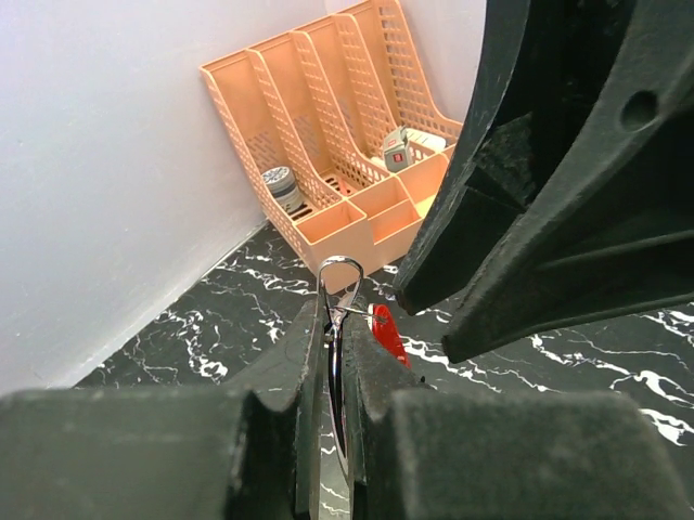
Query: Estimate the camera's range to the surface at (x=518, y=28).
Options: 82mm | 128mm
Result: 128mm
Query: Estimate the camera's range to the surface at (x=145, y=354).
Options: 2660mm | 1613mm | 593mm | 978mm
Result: 593mm
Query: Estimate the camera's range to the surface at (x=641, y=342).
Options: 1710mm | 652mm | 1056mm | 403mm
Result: 403mm
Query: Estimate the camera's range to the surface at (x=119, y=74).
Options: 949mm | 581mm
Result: 581mm
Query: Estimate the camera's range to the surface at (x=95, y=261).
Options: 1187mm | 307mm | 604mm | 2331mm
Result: 604mm
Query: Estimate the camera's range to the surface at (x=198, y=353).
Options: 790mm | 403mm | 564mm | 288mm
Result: 564mm
